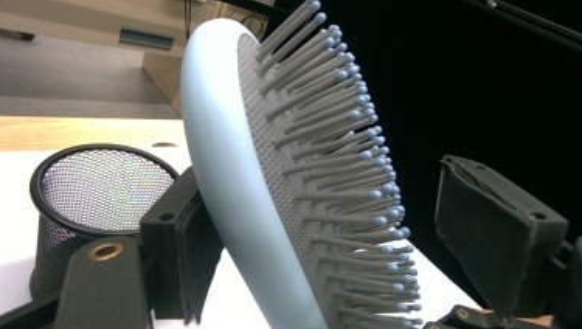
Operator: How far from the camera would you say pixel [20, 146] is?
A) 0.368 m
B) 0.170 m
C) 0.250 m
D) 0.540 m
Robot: A)
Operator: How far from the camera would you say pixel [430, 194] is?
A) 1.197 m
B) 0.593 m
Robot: A)
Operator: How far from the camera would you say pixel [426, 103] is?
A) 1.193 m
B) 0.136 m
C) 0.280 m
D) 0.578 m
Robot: A)
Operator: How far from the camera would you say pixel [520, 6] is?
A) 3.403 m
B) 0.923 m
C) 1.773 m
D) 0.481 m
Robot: B)
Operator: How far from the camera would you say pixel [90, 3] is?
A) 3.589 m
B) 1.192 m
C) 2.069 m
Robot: B)
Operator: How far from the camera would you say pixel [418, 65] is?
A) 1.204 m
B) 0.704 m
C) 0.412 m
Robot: A)
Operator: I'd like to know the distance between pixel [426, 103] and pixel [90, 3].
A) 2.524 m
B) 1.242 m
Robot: B)
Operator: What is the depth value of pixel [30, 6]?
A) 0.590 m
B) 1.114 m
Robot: B)
